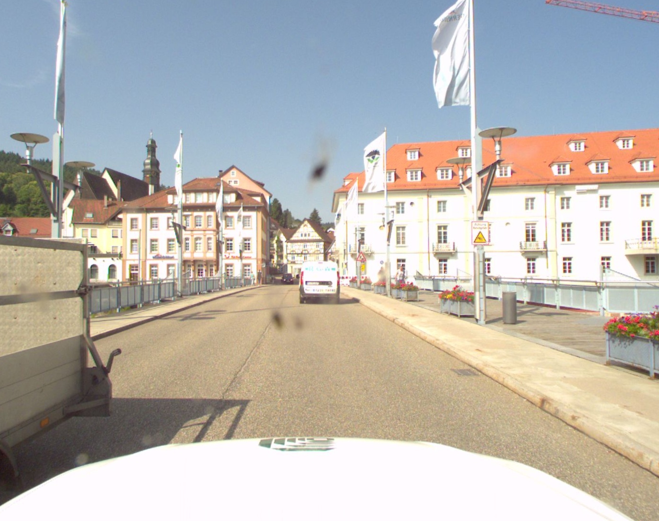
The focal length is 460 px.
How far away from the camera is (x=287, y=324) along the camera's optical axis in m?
11.9

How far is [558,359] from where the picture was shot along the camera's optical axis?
7.13m

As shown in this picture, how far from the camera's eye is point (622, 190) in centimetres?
5030

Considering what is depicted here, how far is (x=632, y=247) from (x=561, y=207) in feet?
25.4

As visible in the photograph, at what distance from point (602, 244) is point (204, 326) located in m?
50.0

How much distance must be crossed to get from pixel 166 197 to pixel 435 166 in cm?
3664

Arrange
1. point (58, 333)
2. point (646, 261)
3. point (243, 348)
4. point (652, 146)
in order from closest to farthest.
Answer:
point (58, 333) → point (243, 348) → point (646, 261) → point (652, 146)

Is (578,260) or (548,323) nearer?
(548,323)

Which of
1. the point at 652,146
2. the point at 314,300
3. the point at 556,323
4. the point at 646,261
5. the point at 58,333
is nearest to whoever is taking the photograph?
the point at 58,333

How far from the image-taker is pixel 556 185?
5062 centimetres

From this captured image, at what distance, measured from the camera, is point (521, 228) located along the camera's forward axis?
2010 inches

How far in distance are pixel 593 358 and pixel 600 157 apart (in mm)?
52260

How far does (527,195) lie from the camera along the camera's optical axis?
5110 centimetres

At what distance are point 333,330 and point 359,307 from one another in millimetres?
6961

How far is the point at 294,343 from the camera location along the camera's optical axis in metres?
8.82

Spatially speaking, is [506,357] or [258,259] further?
[258,259]

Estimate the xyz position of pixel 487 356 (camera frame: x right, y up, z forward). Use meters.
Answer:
(2.39, -1.46, 7.38)

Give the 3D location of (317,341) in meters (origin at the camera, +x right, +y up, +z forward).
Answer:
(-0.29, -1.60, 9.22)

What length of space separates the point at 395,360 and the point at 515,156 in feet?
177

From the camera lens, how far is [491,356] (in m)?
7.41

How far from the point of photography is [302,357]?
7.56 metres

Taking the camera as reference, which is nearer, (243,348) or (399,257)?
(243,348)

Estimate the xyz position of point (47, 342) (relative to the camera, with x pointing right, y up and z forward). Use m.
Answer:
(-2.08, -0.59, 3.23)
